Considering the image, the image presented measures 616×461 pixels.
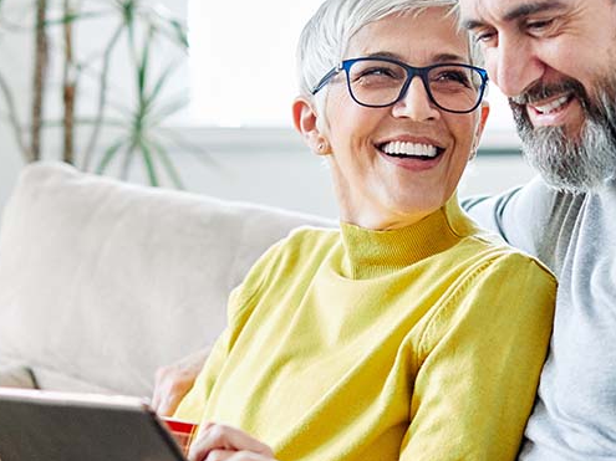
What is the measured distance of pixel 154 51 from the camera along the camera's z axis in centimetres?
395

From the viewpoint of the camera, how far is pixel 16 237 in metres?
2.39

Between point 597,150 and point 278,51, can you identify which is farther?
point 278,51

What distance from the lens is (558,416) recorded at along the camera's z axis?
1.44 metres

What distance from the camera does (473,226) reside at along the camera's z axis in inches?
65.7

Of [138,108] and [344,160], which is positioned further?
[138,108]

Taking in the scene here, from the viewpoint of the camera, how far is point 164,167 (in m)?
3.75

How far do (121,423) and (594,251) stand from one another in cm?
49

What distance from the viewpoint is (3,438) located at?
55.8 inches

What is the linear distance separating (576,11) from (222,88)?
9.62 ft

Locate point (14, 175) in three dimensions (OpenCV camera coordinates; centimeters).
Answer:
(-67, -12, 361)

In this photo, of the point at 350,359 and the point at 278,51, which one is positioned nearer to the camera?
the point at 350,359

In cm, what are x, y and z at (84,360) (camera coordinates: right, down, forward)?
(-32, 18, 223)

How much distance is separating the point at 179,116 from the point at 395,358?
8.67 ft

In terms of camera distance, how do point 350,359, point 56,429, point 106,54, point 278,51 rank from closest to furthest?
point 56,429 < point 350,359 < point 106,54 < point 278,51

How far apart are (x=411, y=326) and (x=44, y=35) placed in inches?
74.9

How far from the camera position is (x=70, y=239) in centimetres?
231

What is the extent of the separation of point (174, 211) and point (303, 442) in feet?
2.36

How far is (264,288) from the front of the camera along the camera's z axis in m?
1.82

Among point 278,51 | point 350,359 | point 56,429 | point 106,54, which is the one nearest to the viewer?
point 56,429

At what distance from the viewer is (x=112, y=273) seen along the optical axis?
222 cm

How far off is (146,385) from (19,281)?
13.1 inches

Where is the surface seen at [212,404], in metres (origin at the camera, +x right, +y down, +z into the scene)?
(-0.11, 0.19, 1.75)
